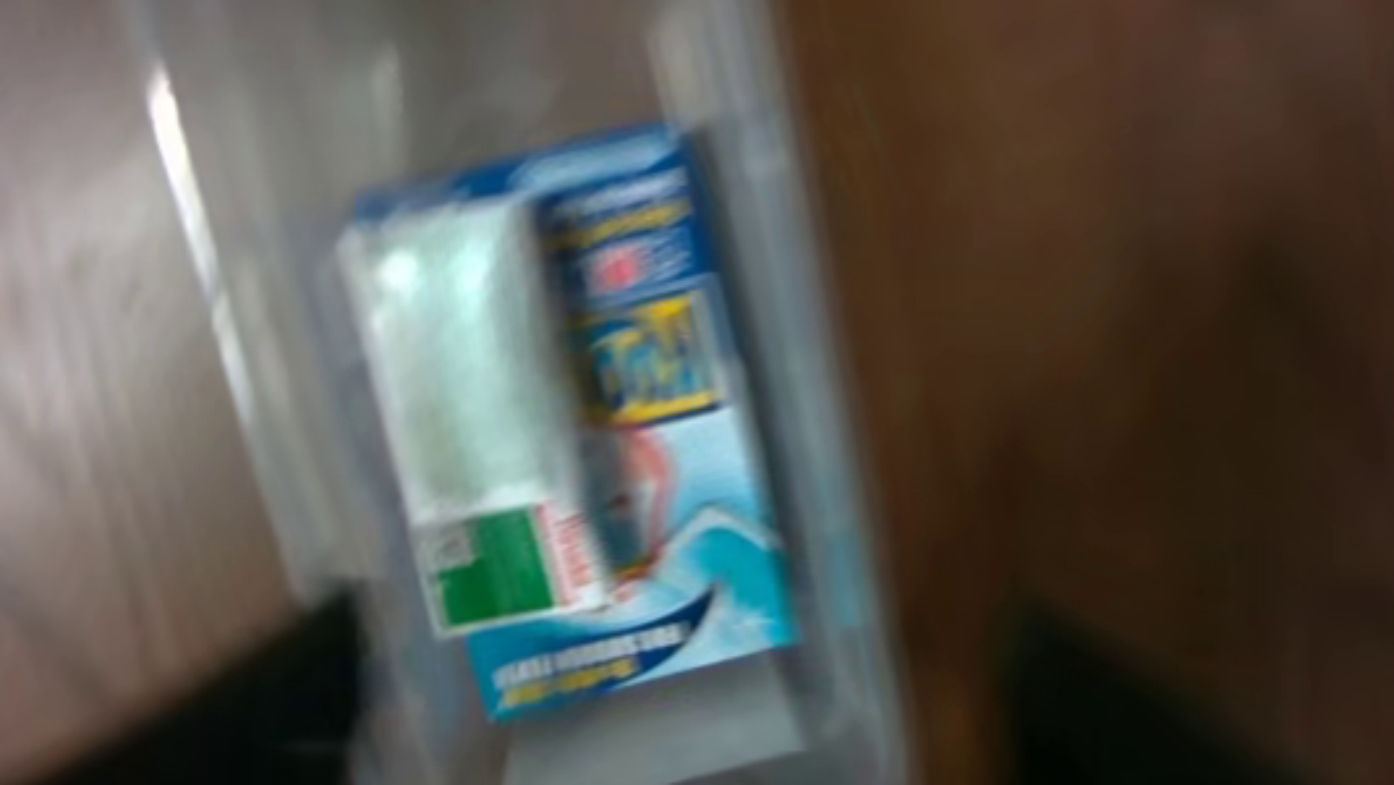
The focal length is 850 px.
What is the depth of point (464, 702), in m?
0.309
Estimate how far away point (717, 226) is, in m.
0.298
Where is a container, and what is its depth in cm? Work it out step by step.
Position in the image: (404, 24)
Endpoints: (233, 394), (819, 273)
Span in pixels = sqrt((819 - 233)**2 + (394 - 273)**2) = 598 px
True span ~ 20.9 cm
Depth = focal length * true span / span in pixels = 850 * 20.9 / 598 = 29.7 cm
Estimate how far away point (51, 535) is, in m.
0.291
